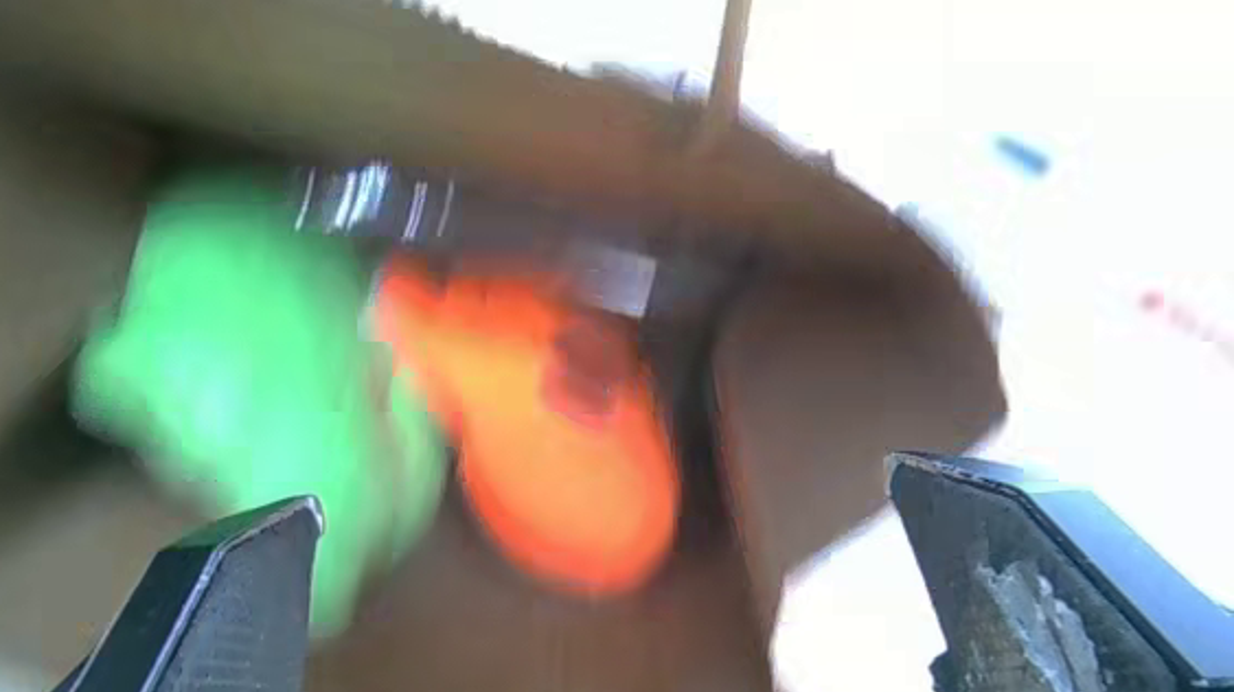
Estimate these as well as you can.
the orange plush toy at x=535, y=382 longest visible dimension:
4 inches
the orange plush toy at x=535, y=382 real width:
2 inches
3D distance between the green toy at x=233, y=368 and the orange plush toy at x=535, y=382:
3 inches
the orange plush toy at x=535, y=382 distance from viewpoint:
8 inches
